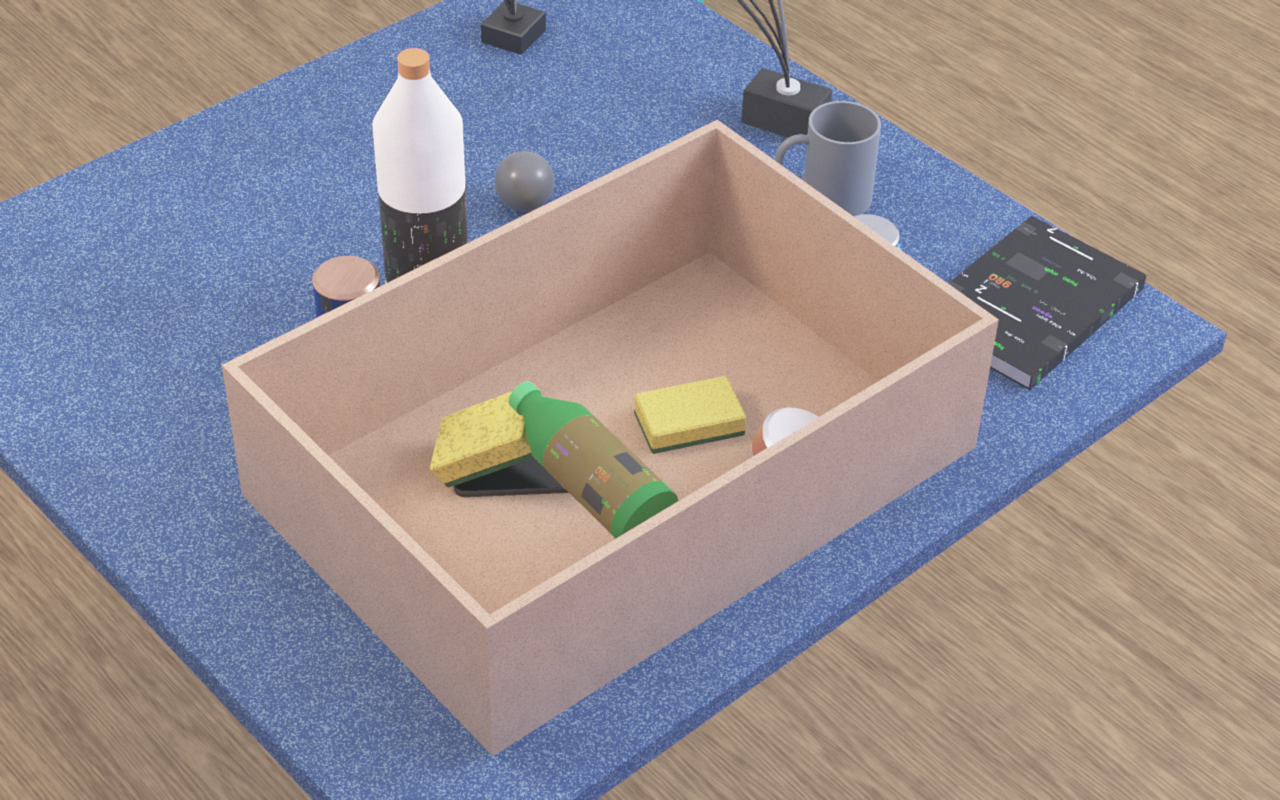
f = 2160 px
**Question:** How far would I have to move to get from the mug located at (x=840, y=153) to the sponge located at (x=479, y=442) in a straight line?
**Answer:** Approximately 56 centimetres

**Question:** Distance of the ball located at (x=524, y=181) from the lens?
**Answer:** Approximately 235 centimetres

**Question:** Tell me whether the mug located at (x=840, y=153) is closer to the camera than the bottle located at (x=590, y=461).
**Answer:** Nope

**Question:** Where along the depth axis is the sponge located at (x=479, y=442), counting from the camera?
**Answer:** Approximately 204 centimetres

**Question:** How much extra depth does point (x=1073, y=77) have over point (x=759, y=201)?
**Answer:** Approximately 198 centimetres

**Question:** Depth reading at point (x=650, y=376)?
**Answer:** Approximately 220 centimetres

